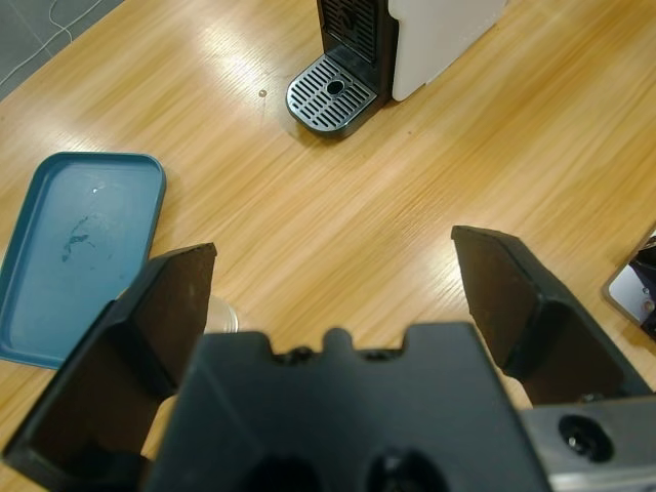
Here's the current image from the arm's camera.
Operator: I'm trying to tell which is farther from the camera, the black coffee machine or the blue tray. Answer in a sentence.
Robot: In this photo, of the black coffee machine and the blue tray, the more distant one is the blue tray.
